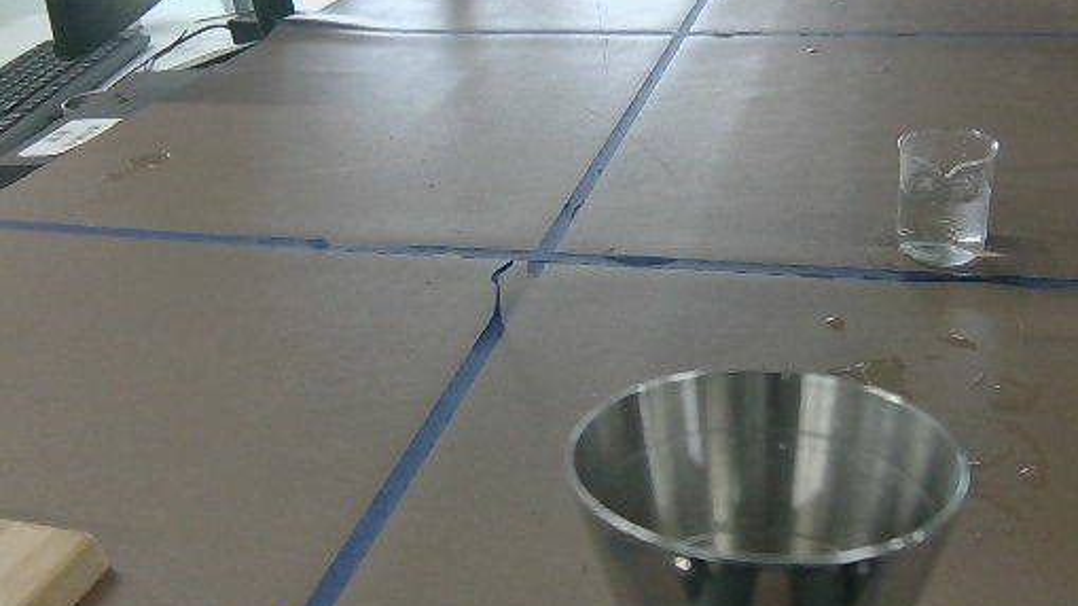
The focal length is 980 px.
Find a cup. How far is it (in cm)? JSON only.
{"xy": [954, 227], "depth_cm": 50.5}
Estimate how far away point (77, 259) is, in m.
0.573
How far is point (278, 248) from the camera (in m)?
0.572
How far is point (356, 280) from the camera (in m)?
0.536
